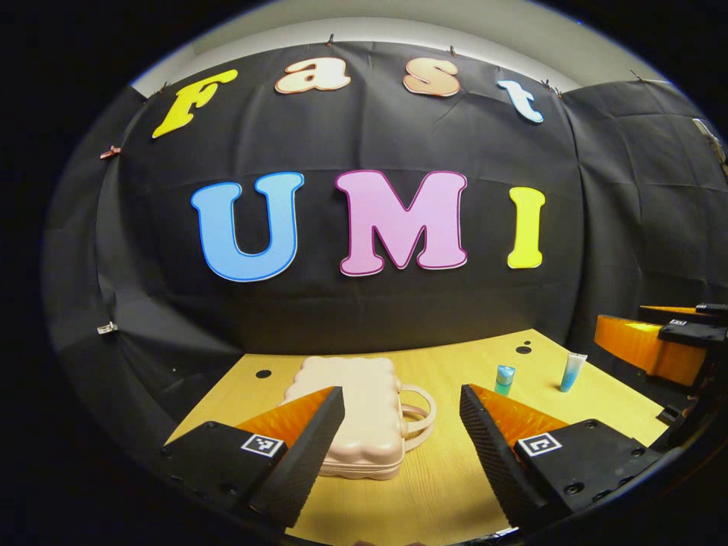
Next: the point at [391, 342] or the point at [372, 145], which is closer to the camera? point at [372, 145]
What's the 3D distance the point at [391, 342] to the point at [298, 432] in centimetres? Digits only. 70.2
Calculate the distance from the point at [391, 199] to the point at [497, 211]. [centimetres] Digits only. 33.1
Is the point at [497, 211] further away from the camera than the point at [298, 432]? True or false? true
What is the distance between the camera and the point at [391, 199] in centimetres? Digits only. 59.7
So how far away from us is the point at [322, 287] in this picture in centimetres? Digits only. 65.8
The point at [477, 140] closer than 30 centimeters to the lens? True or false? false
